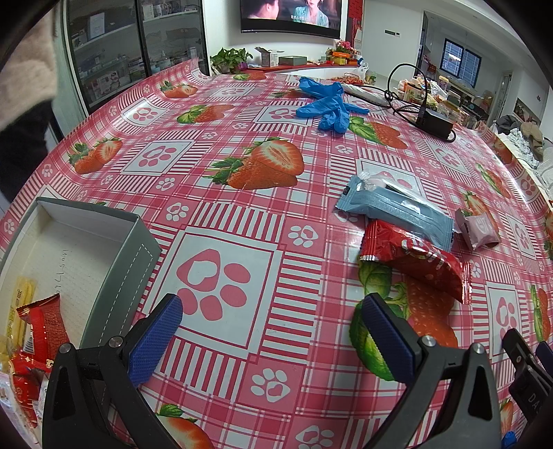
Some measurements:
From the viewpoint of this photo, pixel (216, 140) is 21.1 centimetres away.
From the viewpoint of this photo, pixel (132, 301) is 9.9 centimetres away.
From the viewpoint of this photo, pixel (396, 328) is 7.0 centimetres away.
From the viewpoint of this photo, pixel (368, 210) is 13.8 centimetres away.
